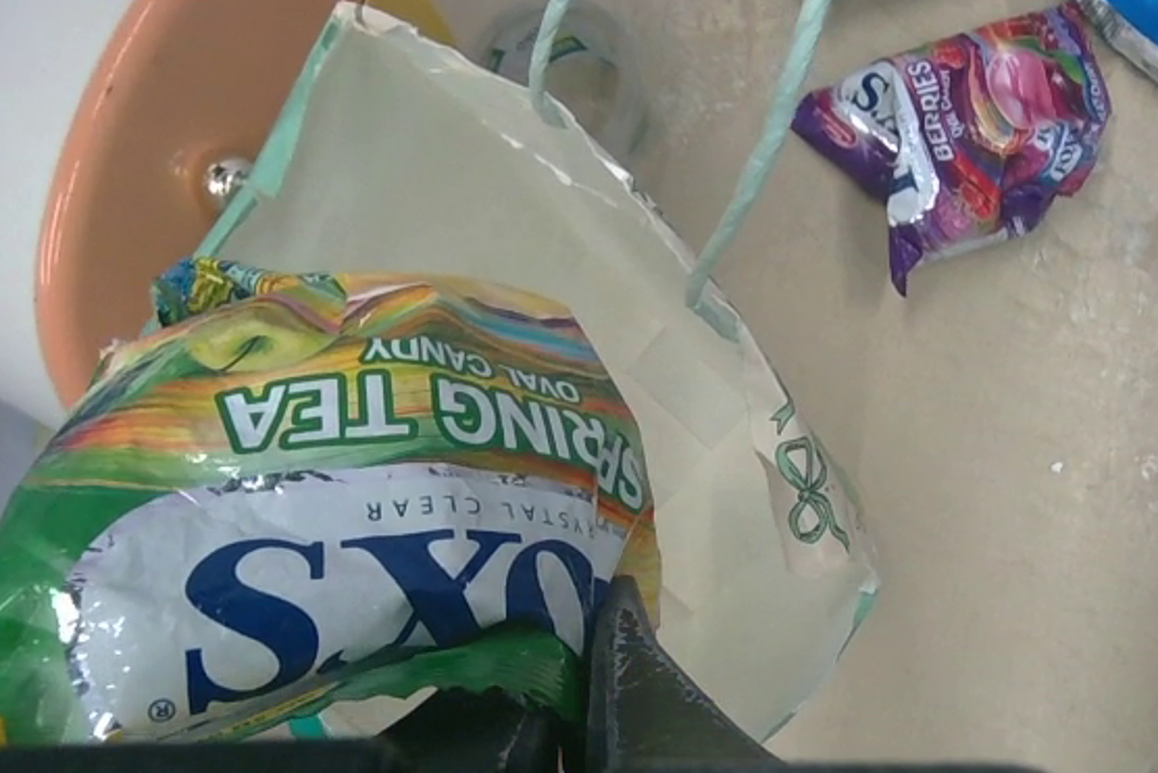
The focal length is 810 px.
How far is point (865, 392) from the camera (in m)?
0.438
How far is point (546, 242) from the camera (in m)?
0.217
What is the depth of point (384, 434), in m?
0.101
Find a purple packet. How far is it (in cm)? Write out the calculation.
Pixel: (971, 128)
Opposite edges: (926, 47), (1016, 235)
Apparent size = sqrt((1016 - 926)^2 + (235 - 47)^2) = 208 px
Physical size: about 10.3 cm
Depth = focal length * physical size / apparent size = 810 * 10.3 / 208 = 40.1 cm
